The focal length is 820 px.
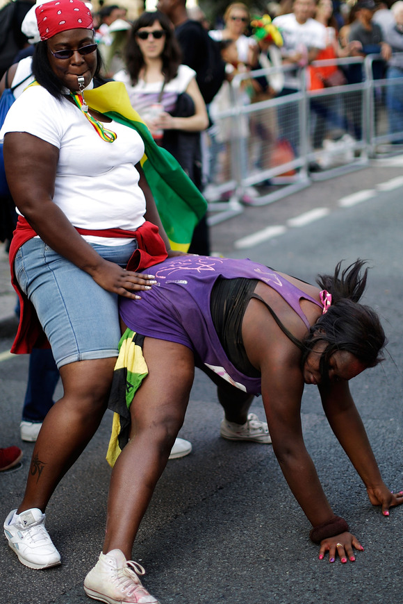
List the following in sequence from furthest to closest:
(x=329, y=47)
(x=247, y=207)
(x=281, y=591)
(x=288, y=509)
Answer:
(x=329, y=47)
(x=247, y=207)
(x=288, y=509)
(x=281, y=591)

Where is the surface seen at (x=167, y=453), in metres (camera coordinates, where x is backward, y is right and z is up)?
(-2.84, -0.12, -0.53)

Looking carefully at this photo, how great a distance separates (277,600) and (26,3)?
13.0ft

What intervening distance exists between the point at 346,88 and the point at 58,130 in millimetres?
8690

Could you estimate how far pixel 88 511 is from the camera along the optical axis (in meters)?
3.33

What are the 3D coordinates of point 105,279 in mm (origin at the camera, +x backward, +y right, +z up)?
(-3011, -355, 83)

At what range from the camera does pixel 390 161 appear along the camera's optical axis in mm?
11822

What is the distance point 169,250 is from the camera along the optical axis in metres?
3.50

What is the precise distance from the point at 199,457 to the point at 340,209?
5.78 metres

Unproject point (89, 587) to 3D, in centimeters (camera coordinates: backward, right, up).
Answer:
(-268, -37, -94)

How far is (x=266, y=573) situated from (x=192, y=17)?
9966 mm

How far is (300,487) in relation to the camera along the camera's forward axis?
9.29ft

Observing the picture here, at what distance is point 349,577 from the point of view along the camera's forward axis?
9.14 feet

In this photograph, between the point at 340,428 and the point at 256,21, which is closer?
the point at 340,428

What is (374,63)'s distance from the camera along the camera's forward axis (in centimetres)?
1180

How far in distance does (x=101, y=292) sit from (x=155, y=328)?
248 mm

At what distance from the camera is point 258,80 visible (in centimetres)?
973

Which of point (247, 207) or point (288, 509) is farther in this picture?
point (247, 207)

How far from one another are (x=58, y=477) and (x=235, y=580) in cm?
72

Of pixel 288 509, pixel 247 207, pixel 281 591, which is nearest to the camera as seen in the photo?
pixel 281 591

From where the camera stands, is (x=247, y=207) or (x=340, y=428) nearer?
(x=340, y=428)

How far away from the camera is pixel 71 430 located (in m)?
2.86

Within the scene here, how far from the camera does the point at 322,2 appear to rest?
42.3 ft
